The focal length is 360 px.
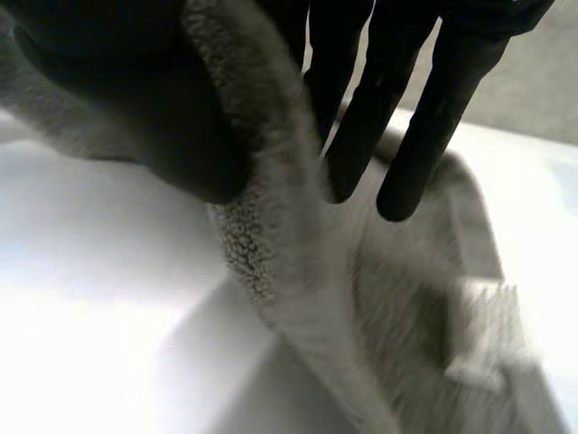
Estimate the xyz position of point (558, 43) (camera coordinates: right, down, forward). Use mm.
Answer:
(391, -244, 506)

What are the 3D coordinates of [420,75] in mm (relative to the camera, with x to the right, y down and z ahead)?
(228, -235, 601)

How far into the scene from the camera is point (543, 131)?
21.75 inches

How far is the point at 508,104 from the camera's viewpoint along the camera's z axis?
560 millimetres

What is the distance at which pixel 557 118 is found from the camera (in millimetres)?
538

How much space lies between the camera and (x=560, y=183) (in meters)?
0.338

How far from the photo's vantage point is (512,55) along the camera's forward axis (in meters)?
0.535

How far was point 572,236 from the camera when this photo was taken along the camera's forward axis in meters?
0.253

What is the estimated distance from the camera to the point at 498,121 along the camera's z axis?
22.65 inches

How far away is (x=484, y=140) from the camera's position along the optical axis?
0.485m

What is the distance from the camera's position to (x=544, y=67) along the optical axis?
52.3 centimetres
